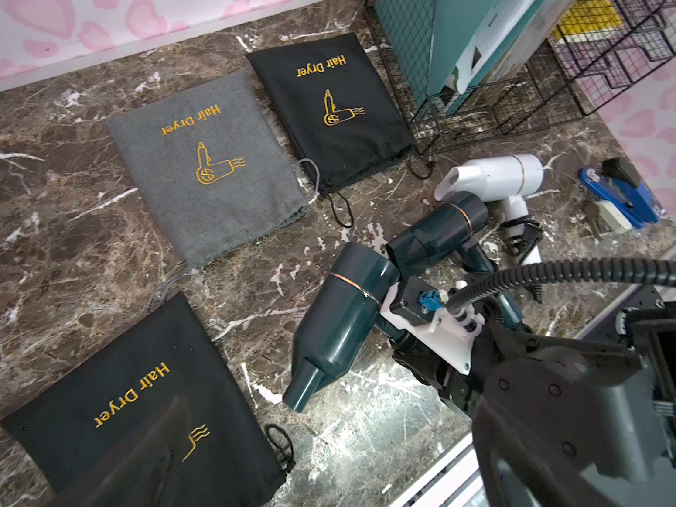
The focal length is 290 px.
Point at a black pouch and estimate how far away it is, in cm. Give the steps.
Location: (342, 118)
Endpoints: (302, 43), (370, 175)
Size in pixels = √((370 - 302)² + (175 - 43)²) = 148 px
Actual size ≈ 23.3 cm
Depth = focal length · actual size / size in pixels = 290 · 23.3 / 148 = 45.7 cm
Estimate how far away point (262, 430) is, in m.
0.37
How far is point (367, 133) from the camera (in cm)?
47.5
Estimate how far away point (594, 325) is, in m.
0.50
